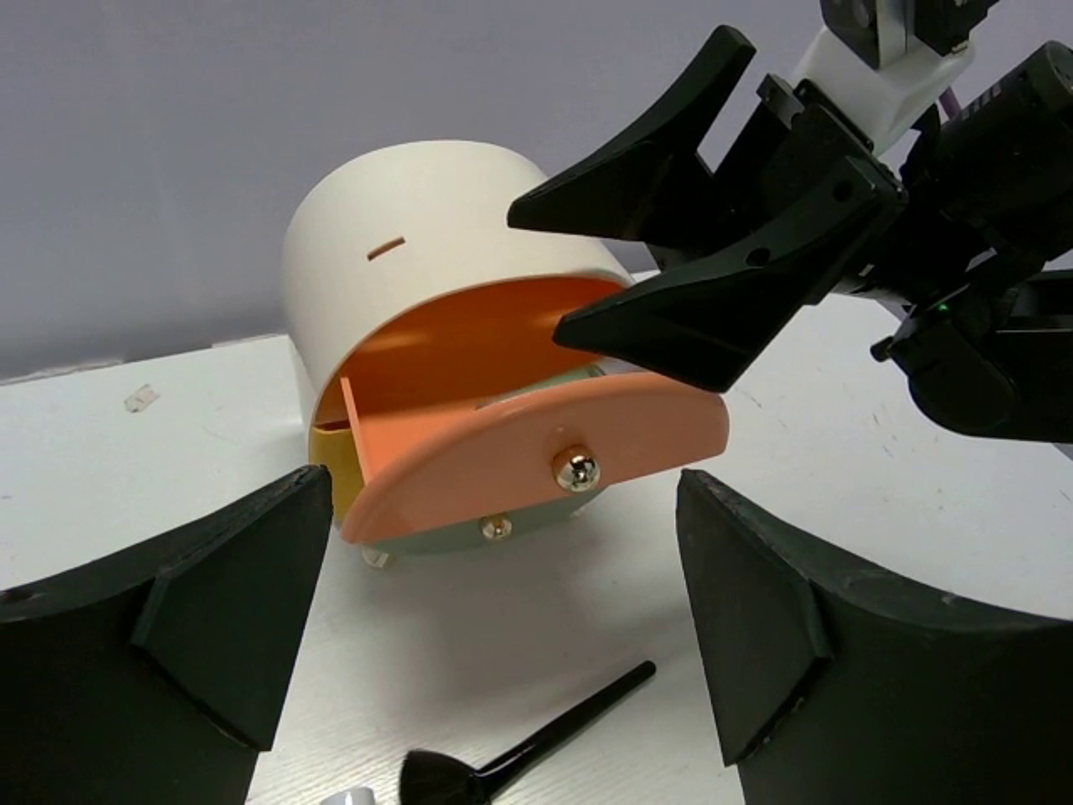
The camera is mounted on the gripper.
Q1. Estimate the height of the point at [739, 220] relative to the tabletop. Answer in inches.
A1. Relative to the tabletop, the height of the point at [739, 220] is 12.2 in.

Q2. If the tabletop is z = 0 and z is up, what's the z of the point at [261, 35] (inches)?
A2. Relative to the tabletop, the height of the point at [261, 35] is 10.3 in.

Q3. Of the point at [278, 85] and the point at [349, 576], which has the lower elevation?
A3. Of the point at [278, 85] and the point at [349, 576], the point at [349, 576] is lower.

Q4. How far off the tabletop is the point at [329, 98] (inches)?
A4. The point at [329, 98] is 8.4 in above the tabletop.

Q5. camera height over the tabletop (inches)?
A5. The camera is 17.6 in above the tabletop.

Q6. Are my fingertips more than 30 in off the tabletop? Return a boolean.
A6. False

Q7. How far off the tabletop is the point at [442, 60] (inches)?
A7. The point at [442, 60] is 9.4 in above the tabletop.

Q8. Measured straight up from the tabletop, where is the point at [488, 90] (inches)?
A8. Relative to the tabletop, the height of the point at [488, 90] is 8.4 in.

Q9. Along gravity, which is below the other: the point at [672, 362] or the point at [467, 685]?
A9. The one that's lower is the point at [467, 685].

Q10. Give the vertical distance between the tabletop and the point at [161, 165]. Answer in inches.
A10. The point at [161, 165] is 6.6 in above the tabletop.

